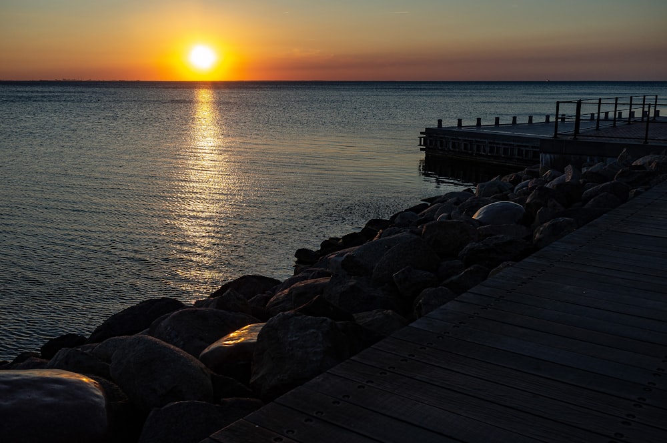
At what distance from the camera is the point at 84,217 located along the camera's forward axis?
1611 cm

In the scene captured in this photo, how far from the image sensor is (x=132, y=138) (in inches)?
1526

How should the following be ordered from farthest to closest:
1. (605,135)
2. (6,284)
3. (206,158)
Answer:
(206,158), (605,135), (6,284)

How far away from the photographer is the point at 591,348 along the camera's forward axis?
3.36 metres

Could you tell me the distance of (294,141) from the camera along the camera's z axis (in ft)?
117

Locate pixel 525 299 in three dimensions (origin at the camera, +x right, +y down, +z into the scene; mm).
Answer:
(1276, 520, 4145)

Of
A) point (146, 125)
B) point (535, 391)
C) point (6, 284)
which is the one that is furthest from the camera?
point (146, 125)

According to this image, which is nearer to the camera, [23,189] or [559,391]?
[559,391]

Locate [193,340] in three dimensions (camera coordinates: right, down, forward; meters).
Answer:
(-1.19, 1.01, 5.32)

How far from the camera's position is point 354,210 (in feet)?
56.2

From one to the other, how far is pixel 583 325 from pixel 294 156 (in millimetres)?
25619

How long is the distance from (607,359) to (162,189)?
60.6 ft

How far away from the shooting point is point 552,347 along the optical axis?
3.36 metres

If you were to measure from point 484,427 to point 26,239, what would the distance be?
13852 millimetres

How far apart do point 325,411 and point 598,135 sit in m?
18.3

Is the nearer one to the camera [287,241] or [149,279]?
[149,279]

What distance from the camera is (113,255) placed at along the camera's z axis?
41.8ft

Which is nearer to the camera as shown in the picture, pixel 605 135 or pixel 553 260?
pixel 553 260

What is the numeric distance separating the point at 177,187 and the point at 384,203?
23.1 feet

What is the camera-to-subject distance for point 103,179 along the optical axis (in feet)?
72.9

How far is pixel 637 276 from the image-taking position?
185 inches

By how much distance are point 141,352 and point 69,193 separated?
55.3 ft

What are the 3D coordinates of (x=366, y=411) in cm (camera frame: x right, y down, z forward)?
(14, 80, 262)
